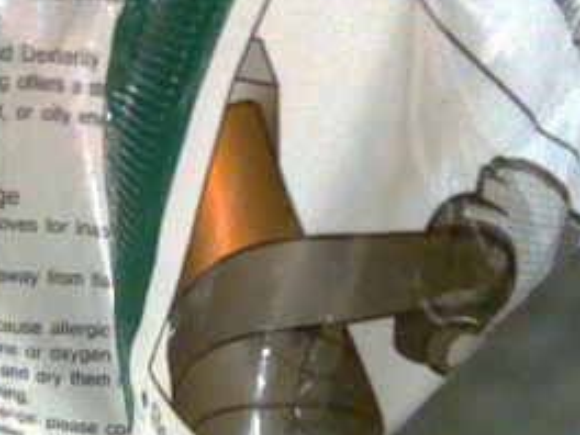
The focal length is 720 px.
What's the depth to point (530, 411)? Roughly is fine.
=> Looks like 34 centimeters.
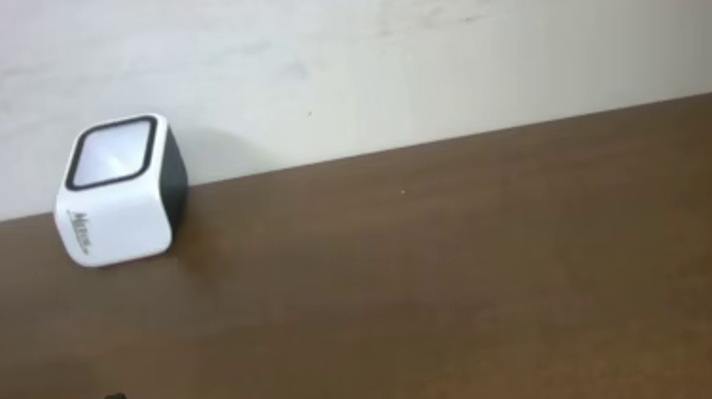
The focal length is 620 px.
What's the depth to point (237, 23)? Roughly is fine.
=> Looks like 58 centimeters.
